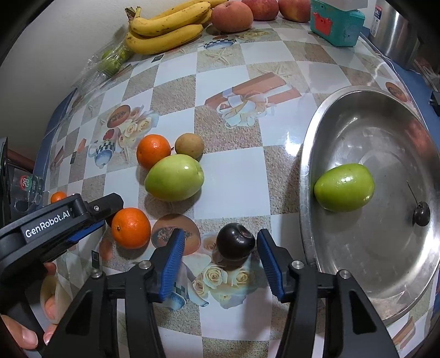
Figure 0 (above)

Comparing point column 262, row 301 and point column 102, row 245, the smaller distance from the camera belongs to point column 262, row 301.
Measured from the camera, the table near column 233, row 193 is 14.6 cm away.
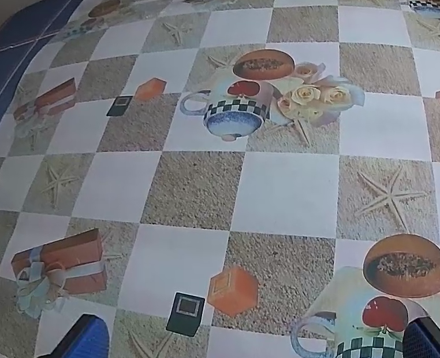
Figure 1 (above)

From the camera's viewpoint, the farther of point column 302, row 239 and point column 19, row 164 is point column 19, row 164.
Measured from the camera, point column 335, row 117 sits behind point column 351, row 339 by 8.2 cm.
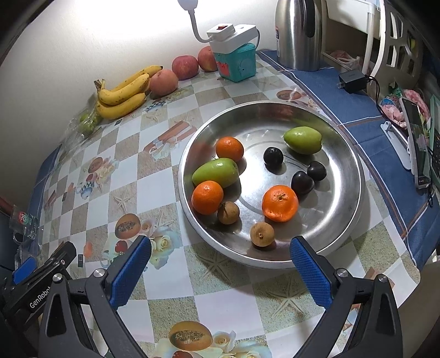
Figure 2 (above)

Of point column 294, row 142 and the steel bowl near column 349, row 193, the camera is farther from point column 294, row 142.
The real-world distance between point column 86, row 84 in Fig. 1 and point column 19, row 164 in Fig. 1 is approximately 11.0 cm.
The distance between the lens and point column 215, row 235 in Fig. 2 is 16.8 cm.
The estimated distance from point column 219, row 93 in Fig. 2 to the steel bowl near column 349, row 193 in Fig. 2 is 30.5 cm.
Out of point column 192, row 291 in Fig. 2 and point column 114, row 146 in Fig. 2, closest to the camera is point column 192, row 291 in Fig. 2.
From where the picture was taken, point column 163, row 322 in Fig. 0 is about 13.4 cm away.
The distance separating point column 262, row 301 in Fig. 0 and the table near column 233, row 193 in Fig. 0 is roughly 10.1 cm.
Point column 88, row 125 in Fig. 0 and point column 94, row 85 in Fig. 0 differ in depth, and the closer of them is point column 88, row 125 in Fig. 0.
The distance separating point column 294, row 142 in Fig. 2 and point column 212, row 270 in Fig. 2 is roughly 18.8 cm.
